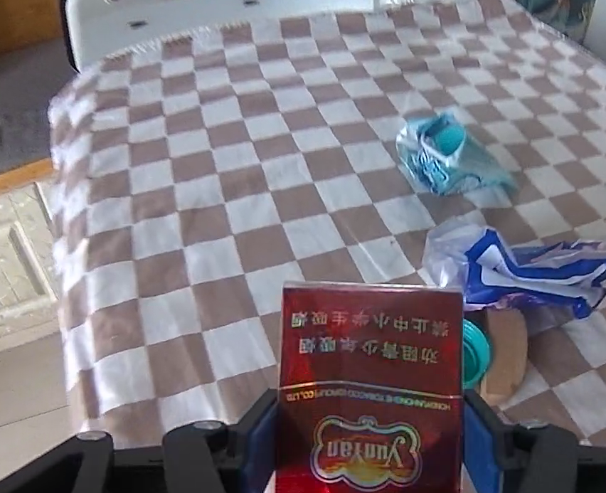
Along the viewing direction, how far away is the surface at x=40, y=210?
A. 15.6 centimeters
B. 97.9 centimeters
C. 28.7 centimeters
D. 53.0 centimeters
B. 97.9 centimeters
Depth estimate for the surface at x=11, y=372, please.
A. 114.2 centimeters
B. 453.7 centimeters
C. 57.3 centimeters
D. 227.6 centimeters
A. 114.2 centimeters
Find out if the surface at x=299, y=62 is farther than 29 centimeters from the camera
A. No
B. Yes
B. Yes
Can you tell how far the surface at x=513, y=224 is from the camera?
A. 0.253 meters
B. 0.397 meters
B. 0.397 meters
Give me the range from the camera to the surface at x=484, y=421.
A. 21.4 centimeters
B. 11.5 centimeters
B. 11.5 centimeters
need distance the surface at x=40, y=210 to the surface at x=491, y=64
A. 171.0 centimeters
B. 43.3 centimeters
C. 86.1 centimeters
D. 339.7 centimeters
C. 86.1 centimeters
